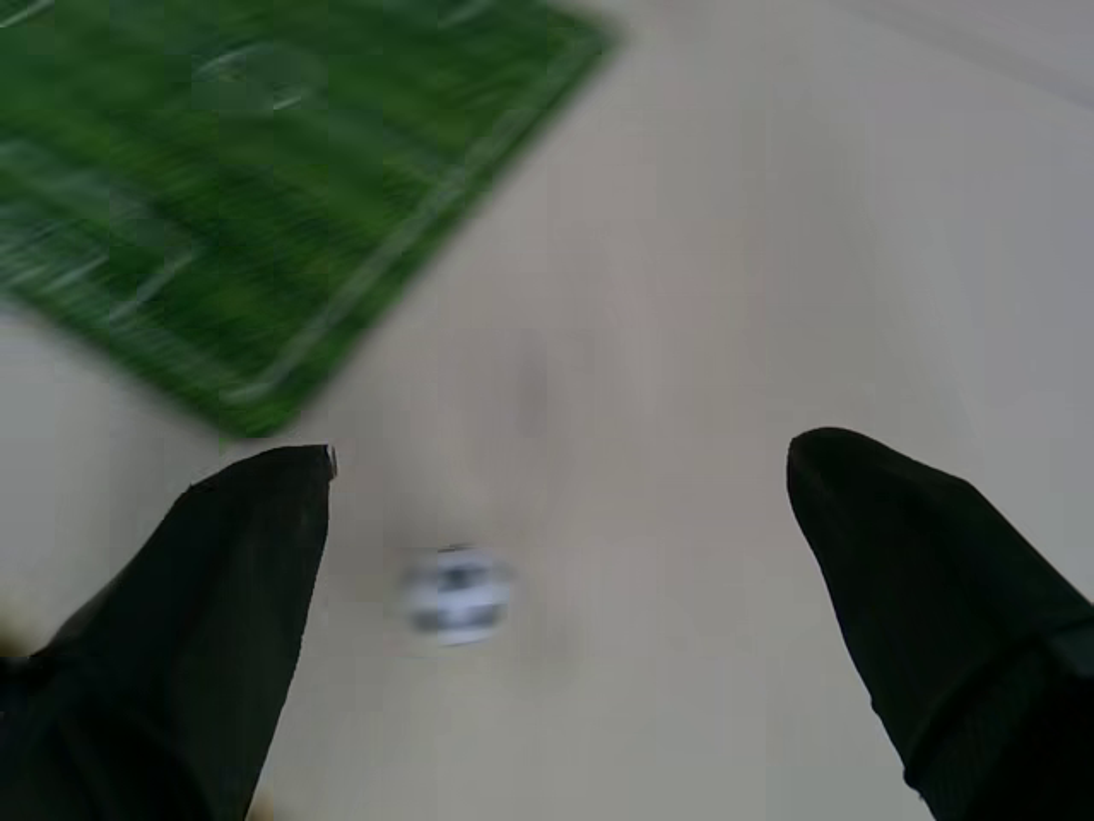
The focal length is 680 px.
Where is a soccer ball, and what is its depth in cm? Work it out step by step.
Location: (457, 585)
Endpoints: (405, 595), (510, 595)
Size in pixels = 510 − 405 = 105 px
Actual size ≈ 2.5 cm
Depth = focal length × actual size ÷ size in pixels = 680 × 2.5 ÷ 105 = 16.2 cm
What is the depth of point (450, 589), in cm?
16.4
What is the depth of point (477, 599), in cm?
16.4
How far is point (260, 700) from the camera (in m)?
0.073
